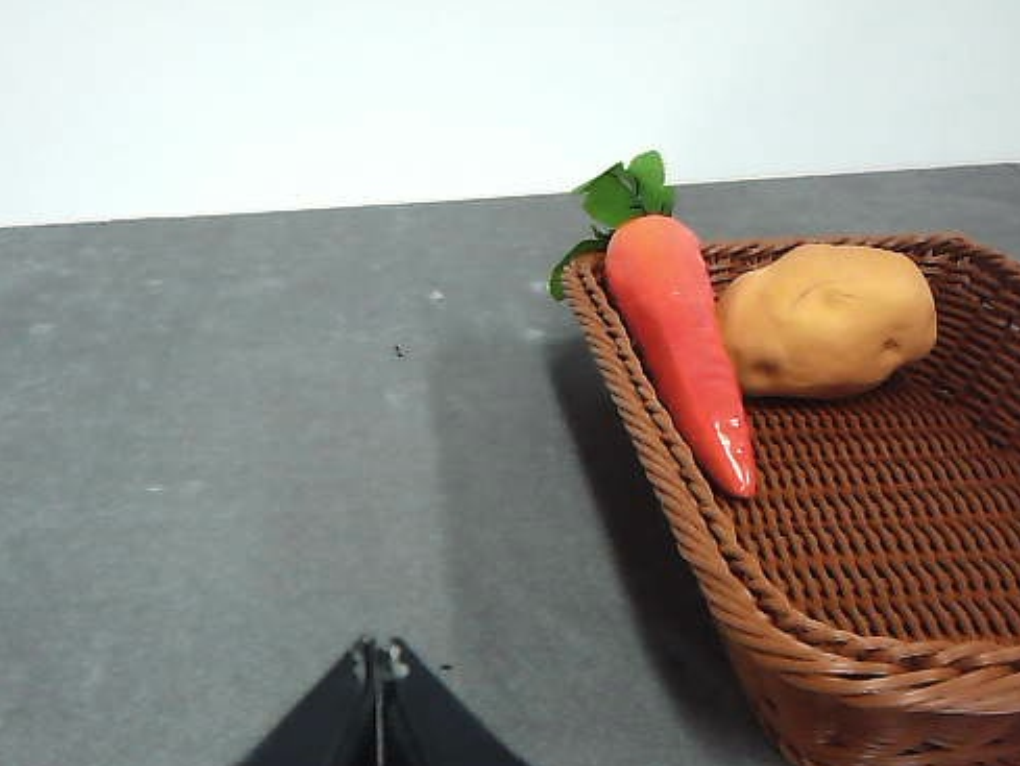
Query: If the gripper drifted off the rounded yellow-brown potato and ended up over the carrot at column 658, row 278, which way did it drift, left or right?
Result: left
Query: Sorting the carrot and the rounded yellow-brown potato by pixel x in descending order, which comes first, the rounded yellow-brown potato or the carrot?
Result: the rounded yellow-brown potato
